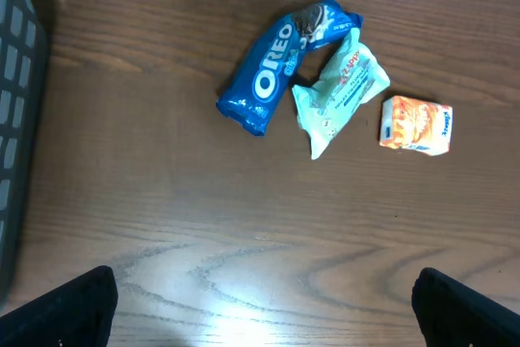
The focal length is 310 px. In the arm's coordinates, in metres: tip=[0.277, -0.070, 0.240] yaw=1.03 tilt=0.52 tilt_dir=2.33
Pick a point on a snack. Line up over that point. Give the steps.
Snack: at (416, 121)
Spot straight below the gripper: (227, 213)
Gap right in the picture ≈ 0.204 m
Gap up in the picture ≈ 0.103 m
Picture right, in the arm's axes = (cos(yaw), sin(yaw)) = (cos(1.03), sin(1.03)) = (0.515, 0.857)
Picture up, in the arm's axes = (-sin(yaw), cos(yaw)) = (-0.857, 0.515)
Move = gap right × picture right + gap up × picture up = 0.204 × (0.515, 0.857) + 0.103 × (-0.857, 0.515) = (0.017, 0.228) m
New position = tip + move = (0.277, -0.070) + (0.017, 0.228) = (0.294, 0.158) m
Distance to move = √(0.017² + 0.228²) = 0.229 m
Lined up before the move (within 0.02 m)? 0.229 ≥ 0.02, so no
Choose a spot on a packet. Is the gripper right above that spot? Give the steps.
Packet: at (317, 25)
Spot straight below the gripper: (227, 213)
Gap right in the picture ≈ 0.085 m
Gap up in the picture ≈ 0.195 m
Picture right, in the arm's axes = (cos(yaw), sin(yaw)) = (cos(1.03), sin(1.03)) = (0.515, 0.857)
Picture up, in the arm's axes = (-sin(yaw), cos(yaw)) = (-0.857, 0.515)
Move = gap right × picture right + gap up × picture up = 0.085 × (0.515, 0.857) + 0.195 × (-0.857, 0.515) = (-0.123, 0.173) m
New position = tip + move = (0.277, -0.070) + (-0.123, 0.173) = (0.154, 0.103) m
Distance to move = √((-0.123)² + 0.173²) = 0.212 m
Lined up (within 0.02 m)? 0.212 ≥ 0.02, so no
